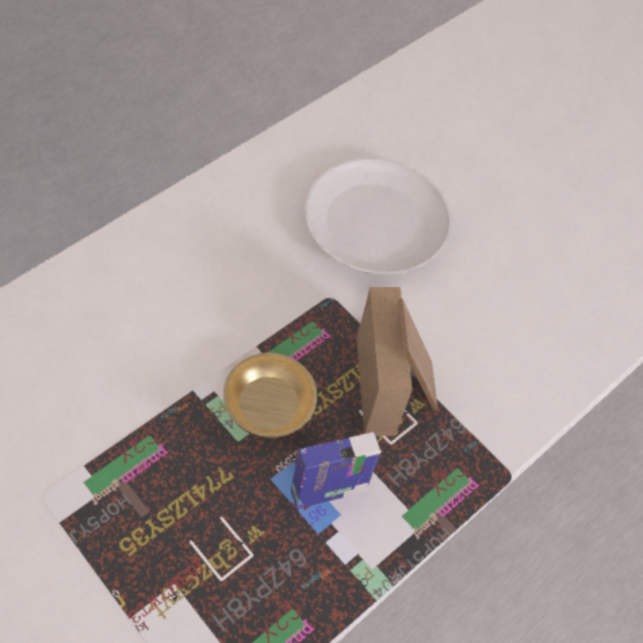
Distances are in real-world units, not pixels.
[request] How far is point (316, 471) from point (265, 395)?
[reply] ~0.15 metres
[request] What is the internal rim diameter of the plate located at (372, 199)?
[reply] ~0.17 metres
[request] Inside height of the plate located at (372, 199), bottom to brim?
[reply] ~0.02 metres
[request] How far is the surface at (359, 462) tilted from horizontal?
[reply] ~89°
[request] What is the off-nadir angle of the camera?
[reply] ~33°
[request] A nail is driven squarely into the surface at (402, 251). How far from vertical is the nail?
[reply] ~2°
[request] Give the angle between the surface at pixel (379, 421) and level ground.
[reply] ~90°
